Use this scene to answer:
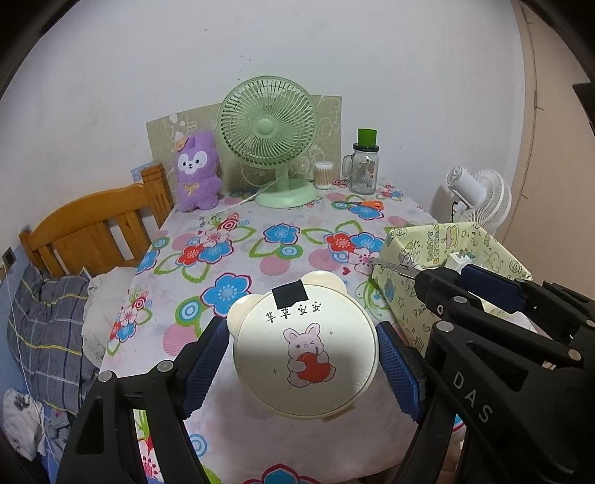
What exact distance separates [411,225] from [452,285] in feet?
1.44

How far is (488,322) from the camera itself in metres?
0.06

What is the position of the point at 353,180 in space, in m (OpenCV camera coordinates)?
(0.153, -0.230, 0.617)

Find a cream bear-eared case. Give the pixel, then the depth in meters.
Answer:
[303,354], 0.105 meters

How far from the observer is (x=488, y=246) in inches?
11.19

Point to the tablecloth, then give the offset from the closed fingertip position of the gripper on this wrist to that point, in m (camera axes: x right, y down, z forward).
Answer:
(267, 238), offset (-0.065, -0.079, 0.330)

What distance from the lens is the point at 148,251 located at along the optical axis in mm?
452

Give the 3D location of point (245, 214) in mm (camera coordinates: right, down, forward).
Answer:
(-137, -114, 554)

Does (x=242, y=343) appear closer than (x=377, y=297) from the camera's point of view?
Yes

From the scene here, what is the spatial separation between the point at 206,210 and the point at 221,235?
0.513 ft

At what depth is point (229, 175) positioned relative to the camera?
655 mm

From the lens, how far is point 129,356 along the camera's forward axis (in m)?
0.24

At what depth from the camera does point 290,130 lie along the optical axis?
1.373 ft

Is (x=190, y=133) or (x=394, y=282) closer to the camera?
(x=394, y=282)

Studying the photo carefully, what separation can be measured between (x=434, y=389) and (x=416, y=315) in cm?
19.8

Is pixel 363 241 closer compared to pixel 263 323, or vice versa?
pixel 263 323

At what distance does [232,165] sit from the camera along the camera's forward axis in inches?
25.19

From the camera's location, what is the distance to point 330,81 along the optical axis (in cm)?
52.4

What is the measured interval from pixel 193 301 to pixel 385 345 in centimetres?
31.8
